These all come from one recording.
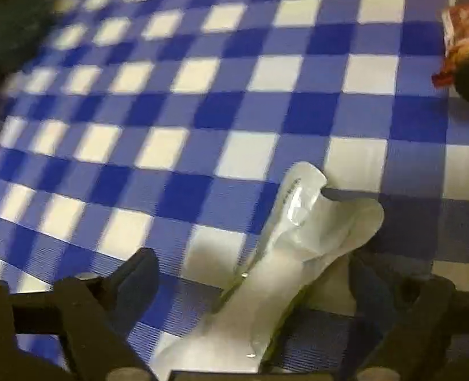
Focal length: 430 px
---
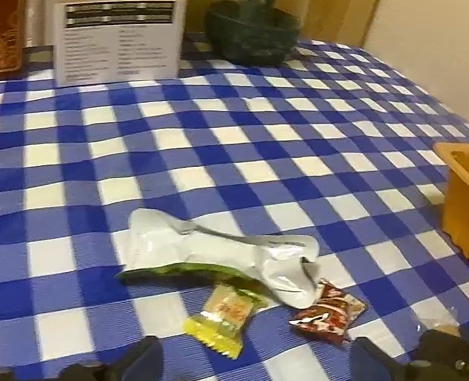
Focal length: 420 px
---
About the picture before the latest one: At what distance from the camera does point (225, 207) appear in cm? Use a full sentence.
From where the picture was taken, point (225, 207) is about 20.5 cm away.

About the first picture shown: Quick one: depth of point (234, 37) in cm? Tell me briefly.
The distance from the camera to point (234, 37) is 26.6 cm.

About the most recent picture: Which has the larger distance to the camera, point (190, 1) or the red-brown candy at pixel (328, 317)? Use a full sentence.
Of point (190, 1) and the red-brown candy at pixel (328, 317), the one with the larger depth is point (190, 1).

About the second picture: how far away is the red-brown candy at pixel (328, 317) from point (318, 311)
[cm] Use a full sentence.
Measured point to point, point (318, 311) and the red-brown candy at pixel (328, 317) are 0.7 cm apart.

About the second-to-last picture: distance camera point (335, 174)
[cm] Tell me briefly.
The z-distance from the camera to point (335, 174) is 19.0 cm.

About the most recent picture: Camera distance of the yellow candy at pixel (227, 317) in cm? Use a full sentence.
The camera sees the yellow candy at pixel (227, 317) at a depth of 20.9 cm.

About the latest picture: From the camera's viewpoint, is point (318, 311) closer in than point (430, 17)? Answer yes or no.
Yes

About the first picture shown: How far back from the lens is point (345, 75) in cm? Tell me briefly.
Looking through the camera, point (345, 75) is about 21.4 cm away.

